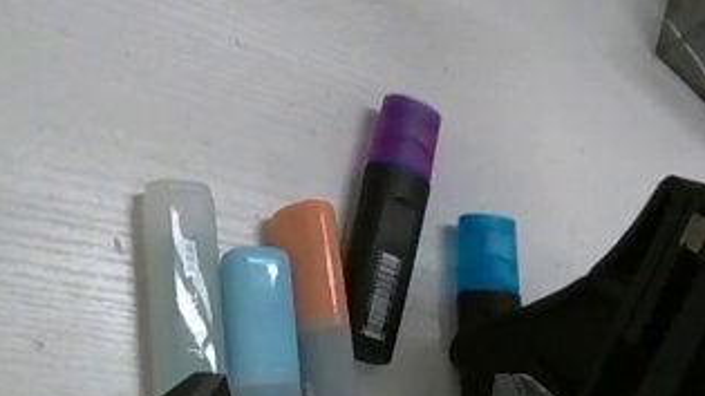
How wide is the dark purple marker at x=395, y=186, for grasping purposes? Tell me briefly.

Measured across, the dark purple marker at x=395, y=186 comes to 25 millimeters.

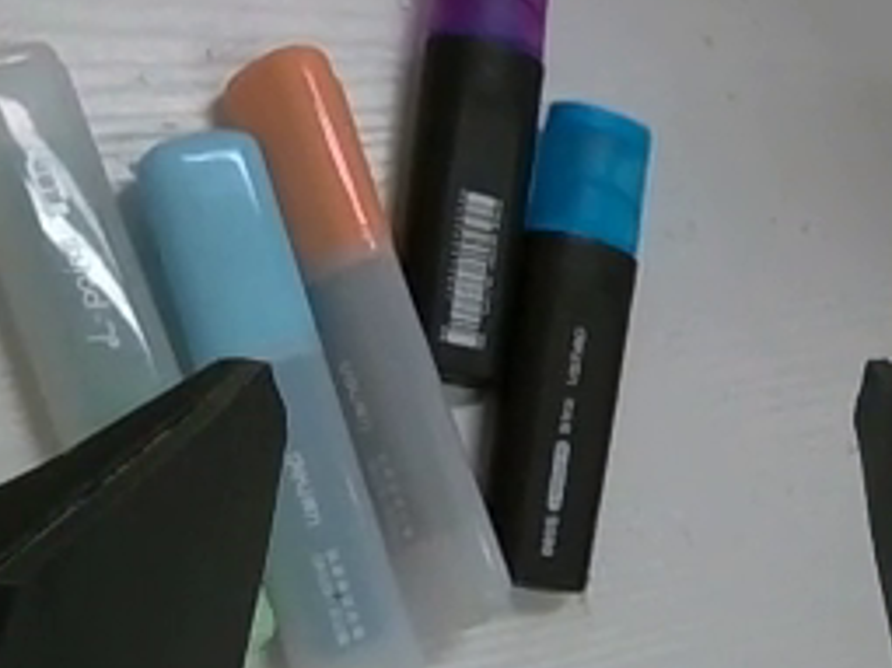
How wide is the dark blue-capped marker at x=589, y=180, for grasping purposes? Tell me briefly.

Measured across, the dark blue-capped marker at x=589, y=180 comes to 24 millimeters.

